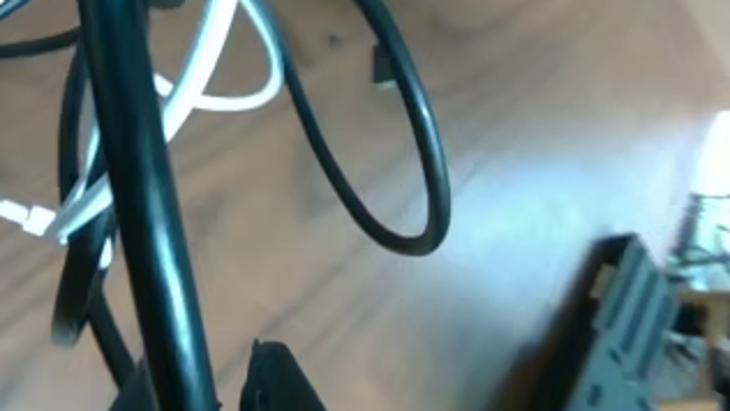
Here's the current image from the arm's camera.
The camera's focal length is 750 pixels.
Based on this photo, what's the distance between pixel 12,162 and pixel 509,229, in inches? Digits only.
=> 12.3
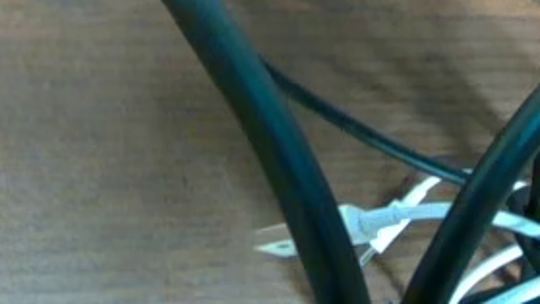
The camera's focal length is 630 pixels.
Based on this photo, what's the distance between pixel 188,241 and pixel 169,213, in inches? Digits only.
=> 0.4
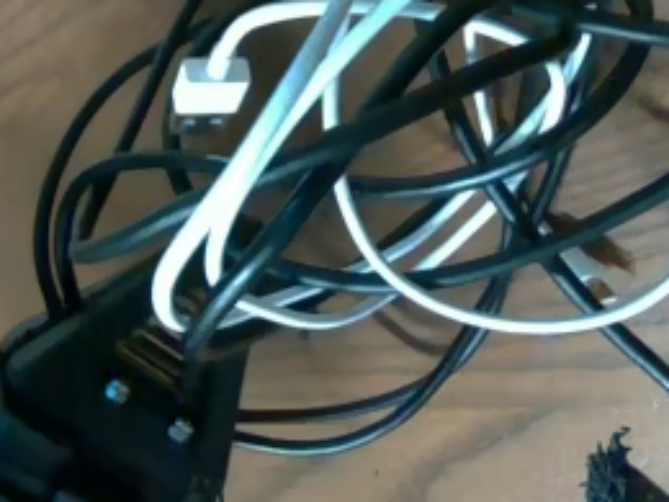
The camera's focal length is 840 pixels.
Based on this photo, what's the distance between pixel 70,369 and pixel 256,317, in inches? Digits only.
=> 2.1
